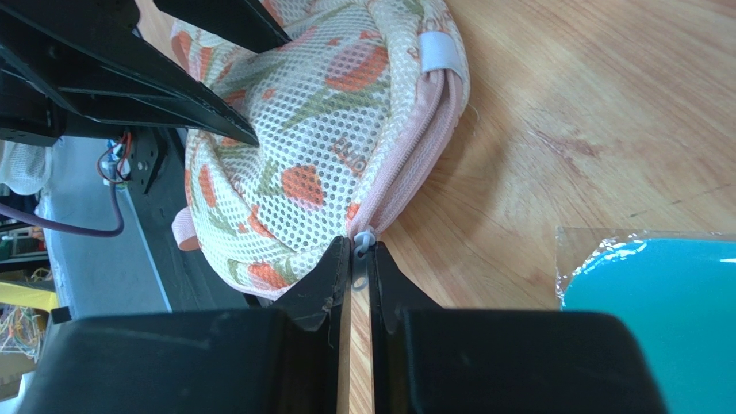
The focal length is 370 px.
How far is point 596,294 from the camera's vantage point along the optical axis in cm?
13.5

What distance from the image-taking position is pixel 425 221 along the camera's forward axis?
0.182m

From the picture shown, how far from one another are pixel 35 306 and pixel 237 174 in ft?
12.640

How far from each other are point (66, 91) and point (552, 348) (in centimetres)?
18.7

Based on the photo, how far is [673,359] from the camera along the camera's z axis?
0.121 m

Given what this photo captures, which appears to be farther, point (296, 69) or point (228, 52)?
point (228, 52)

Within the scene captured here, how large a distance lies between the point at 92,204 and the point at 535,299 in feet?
2.046

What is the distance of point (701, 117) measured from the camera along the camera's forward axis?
0.376ft

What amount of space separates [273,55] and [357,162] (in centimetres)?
7.4

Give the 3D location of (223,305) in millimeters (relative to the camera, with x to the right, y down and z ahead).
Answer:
(-117, 84, 310)

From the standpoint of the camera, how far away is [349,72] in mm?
155

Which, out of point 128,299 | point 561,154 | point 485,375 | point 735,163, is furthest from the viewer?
point 128,299

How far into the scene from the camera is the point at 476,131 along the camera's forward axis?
163mm

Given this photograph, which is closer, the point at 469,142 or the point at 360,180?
the point at 360,180

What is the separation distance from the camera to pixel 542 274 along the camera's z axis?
14.7 centimetres

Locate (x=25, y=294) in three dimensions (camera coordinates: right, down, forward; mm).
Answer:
(-2666, 698, 2899)

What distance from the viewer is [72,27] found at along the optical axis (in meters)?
0.116
